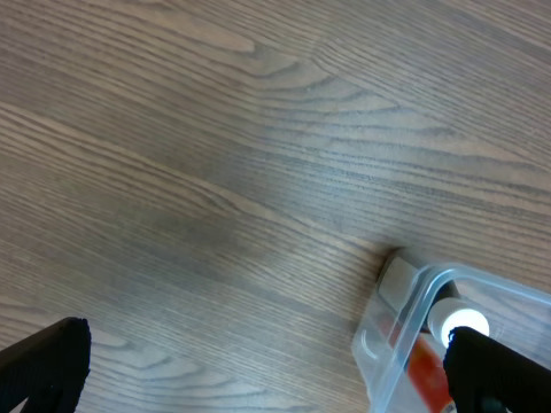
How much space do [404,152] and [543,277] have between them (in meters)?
0.178

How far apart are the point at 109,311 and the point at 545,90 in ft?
1.404

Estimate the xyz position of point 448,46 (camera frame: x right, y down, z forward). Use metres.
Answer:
(0.145, -0.135, 0.316)

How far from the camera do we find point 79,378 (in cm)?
9.0

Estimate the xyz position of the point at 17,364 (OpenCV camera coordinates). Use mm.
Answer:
(-48, 30, 68)

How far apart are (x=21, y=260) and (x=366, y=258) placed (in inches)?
11.90

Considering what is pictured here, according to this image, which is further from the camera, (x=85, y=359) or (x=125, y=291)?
(x=125, y=291)

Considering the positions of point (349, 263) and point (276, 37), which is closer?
point (276, 37)

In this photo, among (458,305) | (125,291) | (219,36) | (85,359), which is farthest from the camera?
(125,291)

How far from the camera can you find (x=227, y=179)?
0.318 metres

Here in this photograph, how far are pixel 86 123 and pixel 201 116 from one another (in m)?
0.095

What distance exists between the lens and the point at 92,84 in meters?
0.302

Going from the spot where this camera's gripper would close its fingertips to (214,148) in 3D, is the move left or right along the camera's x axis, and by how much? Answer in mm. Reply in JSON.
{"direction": "left", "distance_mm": 49}

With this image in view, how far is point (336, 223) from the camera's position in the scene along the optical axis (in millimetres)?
328

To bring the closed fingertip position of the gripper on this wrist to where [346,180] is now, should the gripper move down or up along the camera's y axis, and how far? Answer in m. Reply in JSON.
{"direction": "up", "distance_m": 0.056}

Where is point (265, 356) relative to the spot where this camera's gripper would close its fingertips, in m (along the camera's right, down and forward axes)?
(-0.006, 0.103, 0.245)

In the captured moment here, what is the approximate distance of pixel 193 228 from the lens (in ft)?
1.054

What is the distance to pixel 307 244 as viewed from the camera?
12.95 inches

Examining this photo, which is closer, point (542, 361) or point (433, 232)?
point (433, 232)

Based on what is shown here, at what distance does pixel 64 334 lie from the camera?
83 mm

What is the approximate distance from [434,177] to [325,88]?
0.402 ft

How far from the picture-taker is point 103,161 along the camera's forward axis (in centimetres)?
31.0

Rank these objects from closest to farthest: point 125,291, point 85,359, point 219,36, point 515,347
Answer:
point 85,359, point 219,36, point 125,291, point 515,347

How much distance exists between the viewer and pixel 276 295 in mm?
333

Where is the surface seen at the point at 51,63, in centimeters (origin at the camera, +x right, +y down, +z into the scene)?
(-18.3, -11.7, 29.8)

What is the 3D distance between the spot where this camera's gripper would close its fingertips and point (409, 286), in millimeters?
202

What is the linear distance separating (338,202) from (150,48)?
0.661ft
